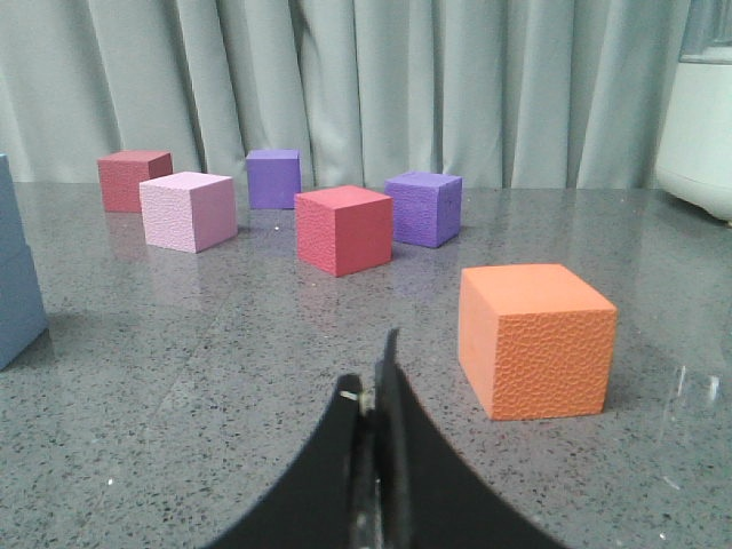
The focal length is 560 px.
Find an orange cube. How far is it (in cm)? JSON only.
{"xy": [534, 336], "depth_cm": 26.8}
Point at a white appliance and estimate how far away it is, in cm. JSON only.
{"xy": [698, 114], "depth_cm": 59.3}
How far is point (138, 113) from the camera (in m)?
0.743
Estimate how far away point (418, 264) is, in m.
0.492
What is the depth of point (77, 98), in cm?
74.8
